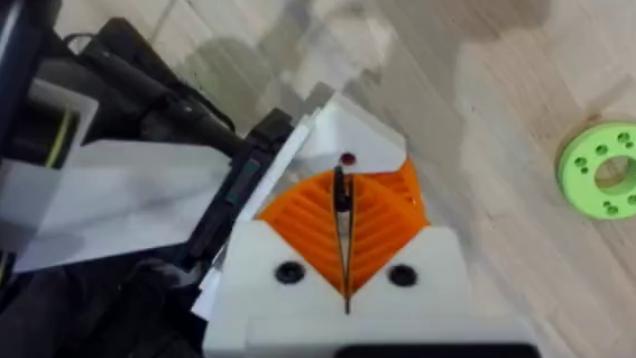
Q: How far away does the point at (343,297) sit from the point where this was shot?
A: The camera is 13.1 cm from the point at (343,297).
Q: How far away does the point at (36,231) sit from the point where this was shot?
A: The camera is 15.6 cm from the point at (36,231).
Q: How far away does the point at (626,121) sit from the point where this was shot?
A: The camera is 35.3 cm from the point at (626,121).
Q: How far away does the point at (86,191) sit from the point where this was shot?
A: The camera is 16.2 cm from the point at (86,191).
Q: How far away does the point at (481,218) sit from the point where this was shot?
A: The camera is 41.0 cm from the point at (481,218).
